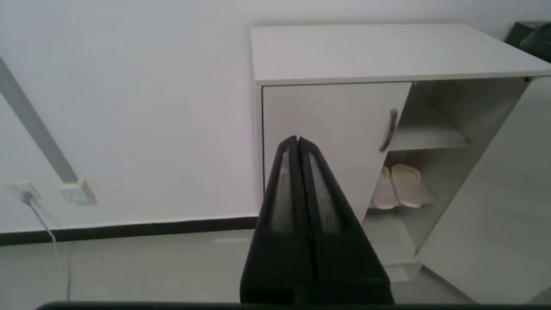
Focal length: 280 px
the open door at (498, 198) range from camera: 63.1 cm.
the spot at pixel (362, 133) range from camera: 50.7 cm.
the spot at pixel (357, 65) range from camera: 46.6 cm.
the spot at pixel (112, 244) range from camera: 106.5 cm.
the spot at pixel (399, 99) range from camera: 47.2 cm.
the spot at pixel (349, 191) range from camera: 61.4 cm.
